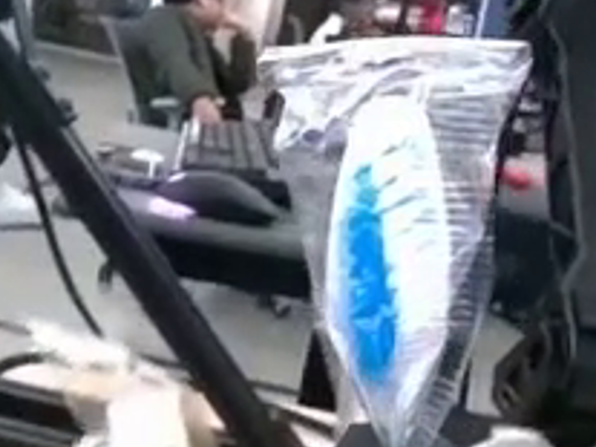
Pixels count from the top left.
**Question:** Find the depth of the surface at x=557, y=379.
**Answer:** 46.6 cm.

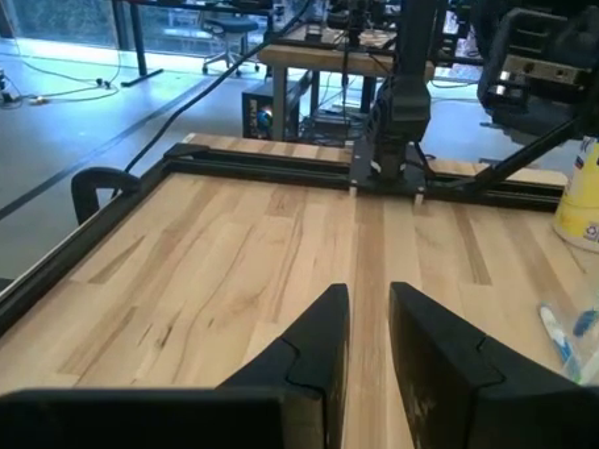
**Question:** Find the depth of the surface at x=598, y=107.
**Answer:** 22.5 cm.

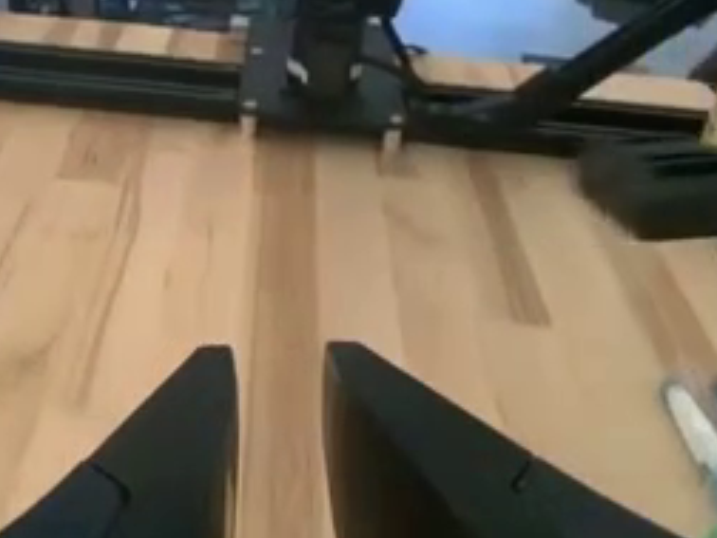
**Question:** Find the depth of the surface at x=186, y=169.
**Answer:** 63.3 cm.

